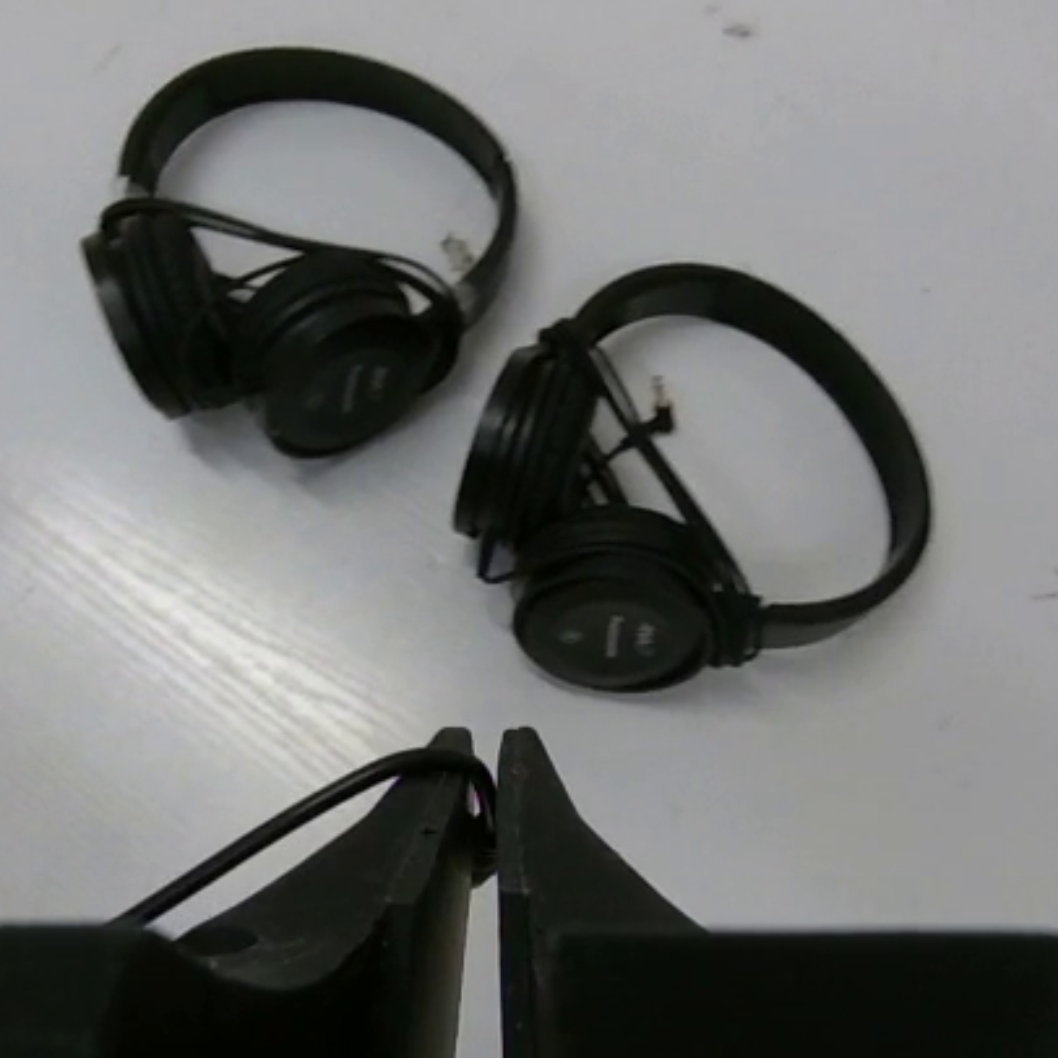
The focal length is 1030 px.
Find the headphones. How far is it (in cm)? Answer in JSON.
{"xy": [314, 332], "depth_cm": 32.1}
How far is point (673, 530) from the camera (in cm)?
32.0
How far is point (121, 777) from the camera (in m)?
0.35
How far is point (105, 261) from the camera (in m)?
0.33
